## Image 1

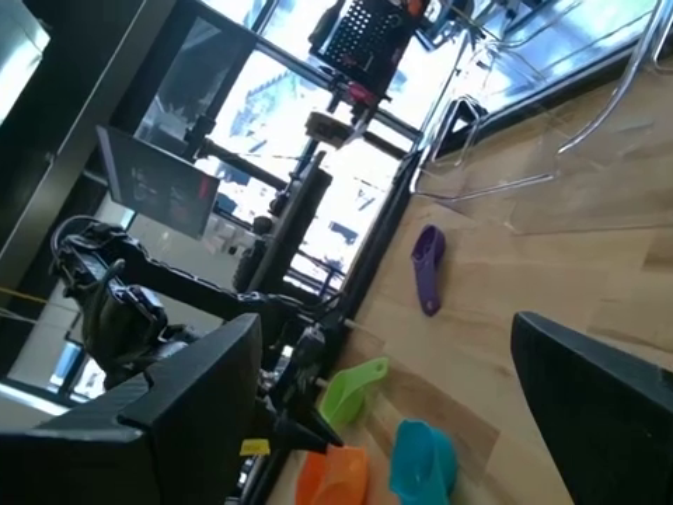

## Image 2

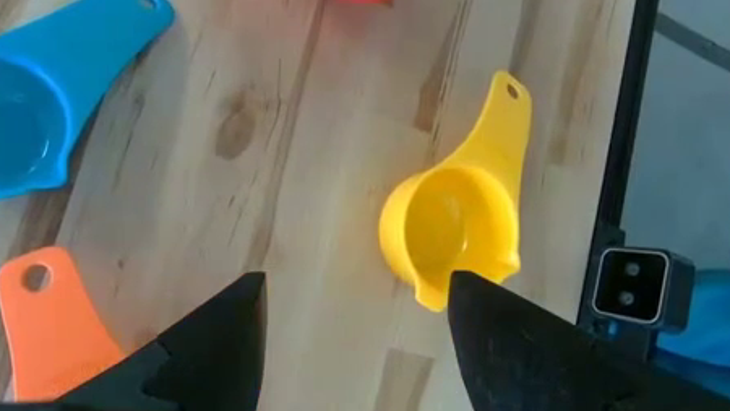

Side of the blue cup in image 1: right.
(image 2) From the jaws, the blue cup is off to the left as seen in the photo.
